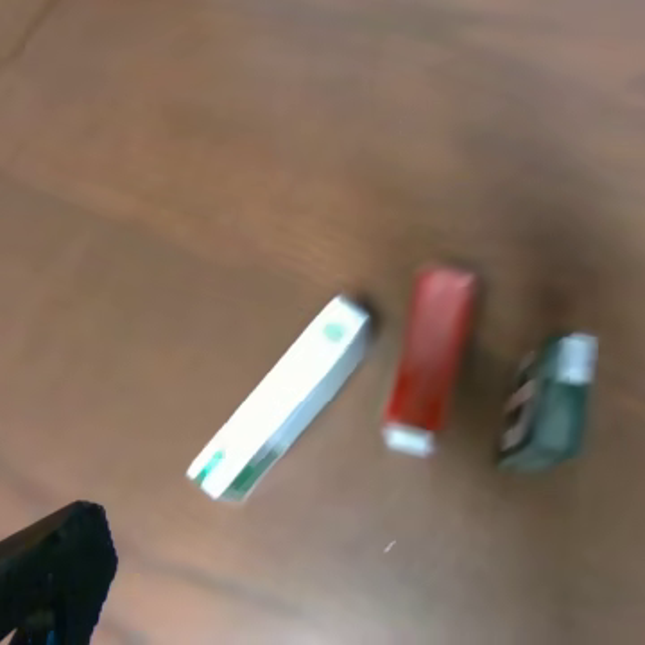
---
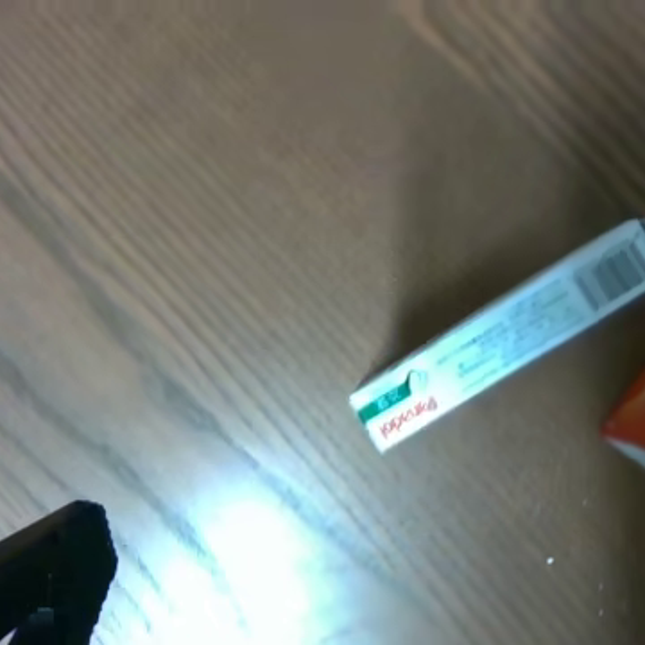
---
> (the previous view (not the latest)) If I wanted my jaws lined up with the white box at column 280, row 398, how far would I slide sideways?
5.0 cm left
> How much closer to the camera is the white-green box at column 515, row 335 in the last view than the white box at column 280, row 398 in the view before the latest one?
11.2 cm
